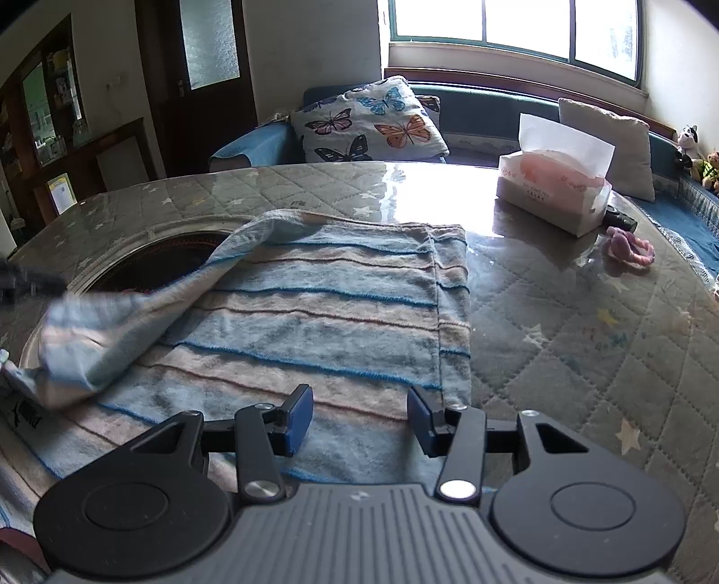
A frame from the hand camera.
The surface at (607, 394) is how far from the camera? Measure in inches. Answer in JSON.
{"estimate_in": 6.5}
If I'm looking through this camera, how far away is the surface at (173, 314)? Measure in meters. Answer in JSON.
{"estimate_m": 0.227}
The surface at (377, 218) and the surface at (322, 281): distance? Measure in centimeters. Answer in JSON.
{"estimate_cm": 11.9}
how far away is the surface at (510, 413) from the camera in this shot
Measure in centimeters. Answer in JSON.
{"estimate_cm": 16.6}
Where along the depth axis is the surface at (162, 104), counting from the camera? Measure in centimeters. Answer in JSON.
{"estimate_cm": 181.5}
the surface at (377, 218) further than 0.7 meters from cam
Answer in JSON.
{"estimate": false}
